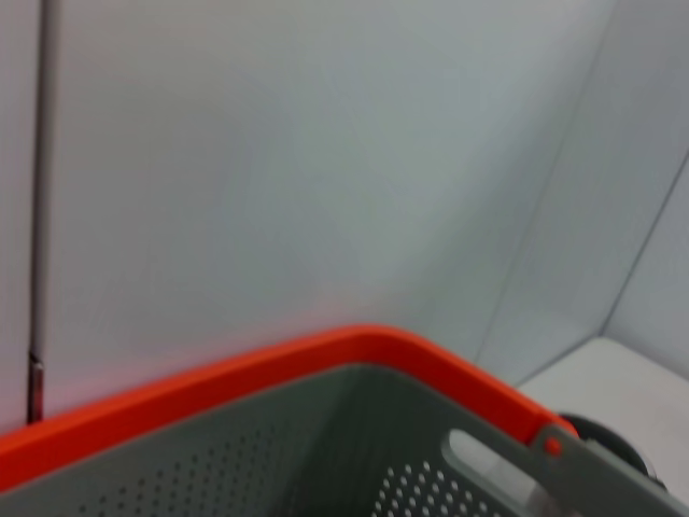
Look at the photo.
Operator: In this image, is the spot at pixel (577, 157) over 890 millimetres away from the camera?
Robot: no
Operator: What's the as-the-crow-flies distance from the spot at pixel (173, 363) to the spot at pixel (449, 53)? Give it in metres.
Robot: 0.214
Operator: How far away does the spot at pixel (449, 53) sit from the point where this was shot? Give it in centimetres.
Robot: 35.0
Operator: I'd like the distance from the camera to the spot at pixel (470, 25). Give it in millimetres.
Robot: 352
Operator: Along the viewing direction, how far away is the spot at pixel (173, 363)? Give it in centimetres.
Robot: 31.4
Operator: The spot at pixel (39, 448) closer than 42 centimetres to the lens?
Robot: yes
